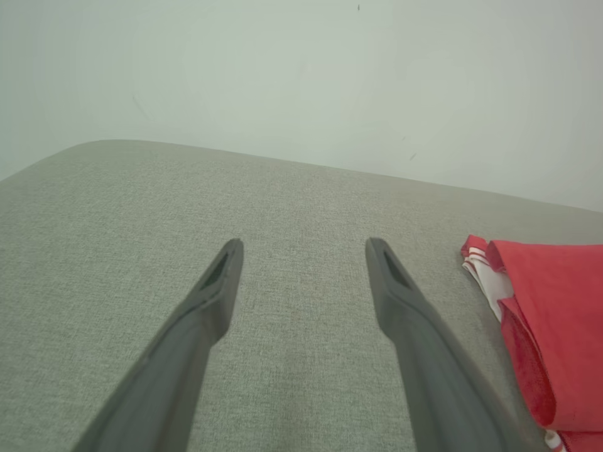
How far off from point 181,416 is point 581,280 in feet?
0.995

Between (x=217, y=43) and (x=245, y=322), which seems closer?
(x=245, y=322)

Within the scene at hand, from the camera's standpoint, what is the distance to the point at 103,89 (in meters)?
0.612

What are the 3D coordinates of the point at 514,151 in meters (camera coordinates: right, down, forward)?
(0.484, -0.169, 0.681)

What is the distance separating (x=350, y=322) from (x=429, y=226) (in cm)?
18.6

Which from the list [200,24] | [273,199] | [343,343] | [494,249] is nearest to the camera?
[343,343]

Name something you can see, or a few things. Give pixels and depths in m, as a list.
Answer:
- garment (596, 326): 0.210 m

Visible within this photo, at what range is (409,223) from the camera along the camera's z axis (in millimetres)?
354

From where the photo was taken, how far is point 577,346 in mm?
199

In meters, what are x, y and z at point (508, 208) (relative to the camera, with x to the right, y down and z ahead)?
(0.318, -0.027, 0.460)

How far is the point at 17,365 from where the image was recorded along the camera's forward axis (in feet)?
0.548

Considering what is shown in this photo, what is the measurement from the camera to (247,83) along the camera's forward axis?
0.613 m

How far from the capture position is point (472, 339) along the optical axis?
22.9 cm

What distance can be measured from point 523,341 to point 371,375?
0.383 ft

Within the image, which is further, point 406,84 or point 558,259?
point 406,84

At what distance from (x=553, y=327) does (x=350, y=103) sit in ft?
1.775

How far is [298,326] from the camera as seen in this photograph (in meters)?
0.217

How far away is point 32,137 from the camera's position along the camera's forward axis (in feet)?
2.149
